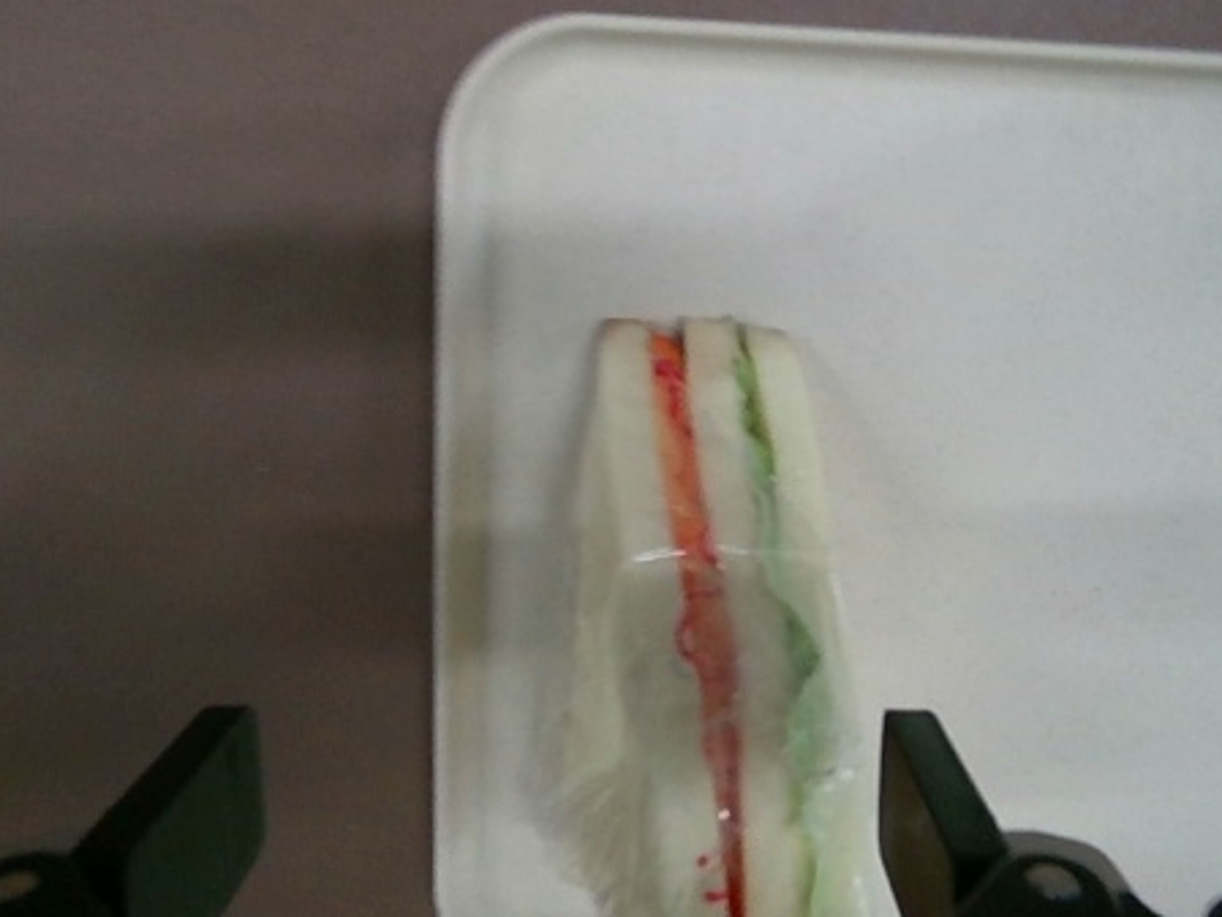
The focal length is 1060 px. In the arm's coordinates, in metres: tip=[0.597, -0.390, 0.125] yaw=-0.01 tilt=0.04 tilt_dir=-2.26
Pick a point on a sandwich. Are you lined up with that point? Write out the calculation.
Sandwich: at (714, 806)
Spot straight below the gripper: (609, 559)
Gap right in the image: about 0.022 m
Gap up in the image: about -0.036 m
Image right, in the arm's axes = (cos(yaw), sin(yaw)) = (cos(-0.01), sin(-0.01)) = (1.000, -0.010)
Image up, in the arm's axes = (-sin(yaw), cos(yaw)) = (0.010, 1.000)
Move = gap right * image right + gap up * image up = 0.022 * (1.000, -0.010) + (-0.036) * (0.010, 1.000) = (0.022, -0.036) m
Target = tip + move = (0.597, -0.390) + (0.022, -0.036) = (0.619, -0.426) m
Distance to move = sqrt(0.022^2 + (-0.036)^2) = 0.042 m
Lined up (within 0.02 m)? 0.042 >= 0.02, so no
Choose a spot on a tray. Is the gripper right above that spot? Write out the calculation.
Tray: at (1155, 327)
Spot straight below the gripper: (609, 559)
Gap right in the image: about 0.136 m
Gap up in the image: about 0.044 m
Image right, in the arm's axes = (cos(yaw), sin(yaw)) = (cos(-0.01), sin(-0.01)) = (1.000, -0.010)
Image up, in the arm's axes = (-sin(yaw), cos(yaw)) = (0.010, 1.000)
Move = gap right * image right + gap up * image up = 0.136 * (1.000, -0.010) + 0.044 * (0.010, 1.000) = (0.136, 0.043) m
Target = tip + move = (0.597, -0.390) + (0.136, 0.043) = (0.733, -0.347) m
Distance to move = sqrt(0.136^2 + 0.043^2) = 0.143 m
Lined up (within 0.02 m)? 0.143 >= 0.02, so no
